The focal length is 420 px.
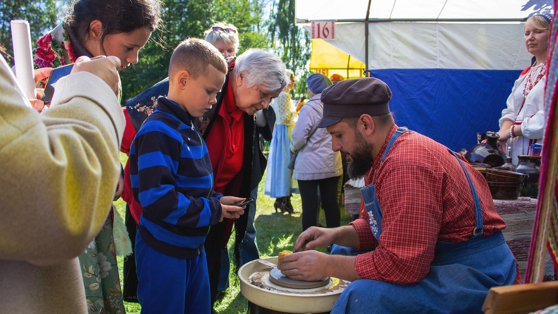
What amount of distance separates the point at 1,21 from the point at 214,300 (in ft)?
93.4

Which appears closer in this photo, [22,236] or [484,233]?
[22,236]

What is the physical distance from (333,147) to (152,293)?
4.01ft

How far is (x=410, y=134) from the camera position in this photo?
208 centimetres

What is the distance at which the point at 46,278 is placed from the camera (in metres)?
0.95

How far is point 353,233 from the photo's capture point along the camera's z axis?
2406 mm

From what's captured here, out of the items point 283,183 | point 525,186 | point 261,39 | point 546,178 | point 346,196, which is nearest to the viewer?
point 546,178

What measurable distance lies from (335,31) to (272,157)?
84.7 inches

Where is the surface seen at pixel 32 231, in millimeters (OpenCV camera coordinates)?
(-443, 135, 758)

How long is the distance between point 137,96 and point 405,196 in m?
1.83

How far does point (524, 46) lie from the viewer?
19.1ft

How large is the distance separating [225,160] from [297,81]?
31149mm

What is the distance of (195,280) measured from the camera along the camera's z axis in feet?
7.62

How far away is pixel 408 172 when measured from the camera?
1.83 m

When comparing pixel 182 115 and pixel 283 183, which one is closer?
pixel 182 115

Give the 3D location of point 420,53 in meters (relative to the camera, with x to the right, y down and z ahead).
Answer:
(1.98, -1.45, 5.91)

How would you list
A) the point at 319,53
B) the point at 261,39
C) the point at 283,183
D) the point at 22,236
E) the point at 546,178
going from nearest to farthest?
the point at 22,236, the point at 546,178, the point at 283,183, the point at 319,53, the point at 261,39

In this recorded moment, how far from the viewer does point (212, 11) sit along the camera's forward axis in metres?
27.8

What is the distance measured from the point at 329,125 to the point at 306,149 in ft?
9.93

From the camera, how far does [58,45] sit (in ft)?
7.02

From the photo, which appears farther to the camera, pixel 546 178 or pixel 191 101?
pixel 191 101

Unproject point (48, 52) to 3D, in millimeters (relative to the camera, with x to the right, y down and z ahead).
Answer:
(-1188, -535, 2168)

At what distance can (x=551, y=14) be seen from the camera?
4.29m
